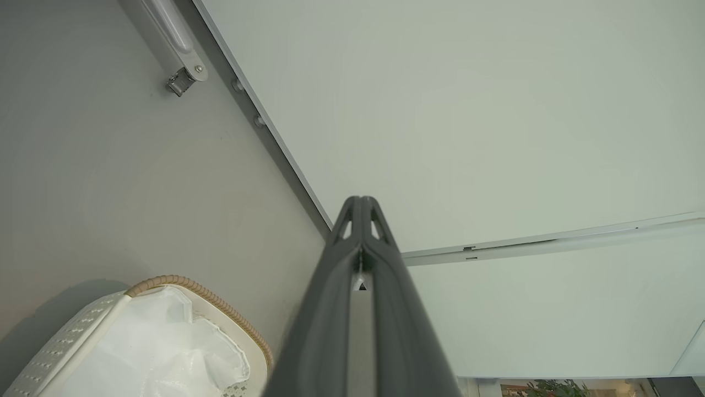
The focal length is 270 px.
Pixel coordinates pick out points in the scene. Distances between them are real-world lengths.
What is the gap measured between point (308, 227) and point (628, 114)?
0.81 m

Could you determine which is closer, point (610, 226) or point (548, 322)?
point (610, 226)

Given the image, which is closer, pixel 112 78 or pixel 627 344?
pixel 112 78

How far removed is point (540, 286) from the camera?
0.82 metres

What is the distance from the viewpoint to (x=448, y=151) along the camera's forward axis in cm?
64.8

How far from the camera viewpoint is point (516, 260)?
0.79 m

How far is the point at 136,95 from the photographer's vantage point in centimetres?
41.1

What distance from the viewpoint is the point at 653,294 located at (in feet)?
2.37

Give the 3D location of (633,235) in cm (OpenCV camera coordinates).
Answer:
(68.8, 11.0, 63.6)

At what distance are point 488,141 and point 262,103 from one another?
0.54m

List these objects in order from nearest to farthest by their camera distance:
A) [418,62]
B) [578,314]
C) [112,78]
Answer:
1. [112,78]
2. [418,62]
3. [578,314]

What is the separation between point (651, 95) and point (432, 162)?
1.403 feet

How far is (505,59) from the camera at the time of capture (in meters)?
0.52

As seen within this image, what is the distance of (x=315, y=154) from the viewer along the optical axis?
2.451 feet

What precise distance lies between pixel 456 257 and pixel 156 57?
88.2cm

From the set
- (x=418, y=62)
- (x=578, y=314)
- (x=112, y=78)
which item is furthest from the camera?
(x=578, y=314)

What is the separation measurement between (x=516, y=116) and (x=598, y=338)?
2.938 feet

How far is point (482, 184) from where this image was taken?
26.65 inches

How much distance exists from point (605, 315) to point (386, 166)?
84.7 cm

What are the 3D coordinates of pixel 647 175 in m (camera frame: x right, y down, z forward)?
(0.643, -0.035, 0.563)

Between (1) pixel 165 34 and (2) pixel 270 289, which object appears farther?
(2) pixel 270 289

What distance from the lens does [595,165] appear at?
0.59 meters

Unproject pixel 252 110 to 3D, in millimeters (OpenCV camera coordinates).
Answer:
(-249, -200, 668)
